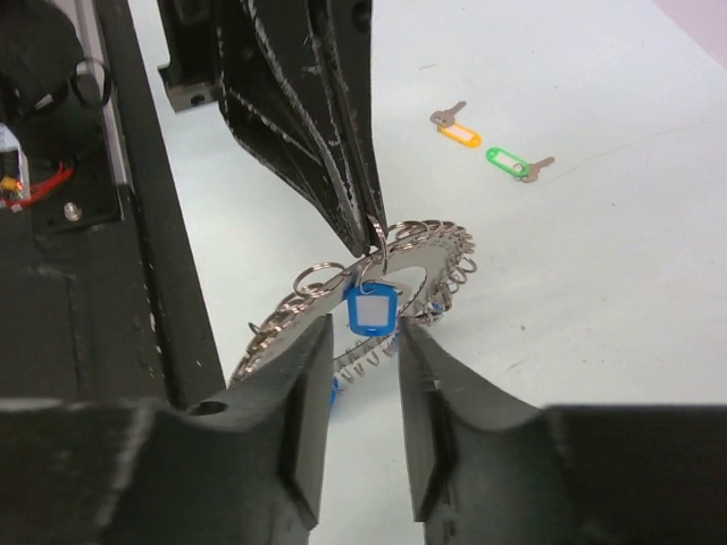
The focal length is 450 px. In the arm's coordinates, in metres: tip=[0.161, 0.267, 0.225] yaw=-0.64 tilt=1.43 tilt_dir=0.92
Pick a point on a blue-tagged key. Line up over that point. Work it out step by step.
Blue-tagged key: pixel (369, 310)
Going straight down, the gripper lands at: (349, 442)
Gap right in the image ≈ 0.004 m
Gap up in the image ≈ 0.023 m
Image right, in the arm's axes = (cos(yaw), sin(yaw)) = (cos(-0.64), sin(-0.64)) = (0.802, -0.597)
Image up, in the arm's axes = (-sin(yaw), cos(yaw)) = (0.597, 0.802)
Move = gap right * image right + gap up * image up = 0.004 * (0.802, -0.597) + 0.023 * (0.597, 0.802) = (0.017, 0.016) m
Target = tip + move = (0.161, 0.267) + (0.017, 0.016) = (0.178, 0.283) m
Length of the move = sqrt(0.017^2 + 0.016^2) = 0.023 m
Lined up already (within 0.02 m)? 0.023 >= 0.02, so no
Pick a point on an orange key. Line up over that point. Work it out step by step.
Orange key: pixel (457, 130)
Going straight down, the gripper lands at: (349, 442)
Gap right in the image ≈ 0.112 m
Gap up in the image ≈ 0.324 m
Image right, in the arm's axes = (cos(yaw), sin(yaw)) = (cos(-0.64), sin(-0.64)) = (0.802, -0.597)
Image up, in the arm's axes = (-sin(yaw), cos(yaw)) = (0.597, 0.802)
Move = gap right * image right + gap up * image up = 0.112 * (0.802, -0.597) + 0.324 * (0.597, 0.802) = (0.283, 0.193) m
Target = tip + move = (0.161, 0.267) + (0.283, 0.193) = (0.444, 0.460) m
Length of the move = sqrt(0.283^2 + 0.193^2) = 0.343 m
Lined up already (within 0.02 m)? 0.343 >= 0.02, so no
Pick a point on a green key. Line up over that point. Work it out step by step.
Green key: pixel (508, 162)
Going straight down, the gripper lands at: (349, 442)
Gap right in the image ≈ 0.163 m
Gap up in the image ≈ 0.280 m
Image right, in the arm's axes = (cos(yaw), sin(yaw)) = (cos(-0.64), sin(-0.64)) = (0.802, -0.597)
Image up, in the arm's axes = (-sin(yaw), cos(yaw)) = (0.597, 0.802)
Move = gap right * image right + gap up * image up = 0.163 * (0.802, -0.597) + 0.280 * (0.597, 0.802) = (0.298, 0.127) m
Target = tip + move = (0.161, 0.267) + (0.298, 0.127) = (0.459, 0.394) m
Length of the move = sqrt(0.298^2 + 0.127^2) = 0.324 m
Lined up already (within 0.02 m)? 0.324 >= 0.02, so no
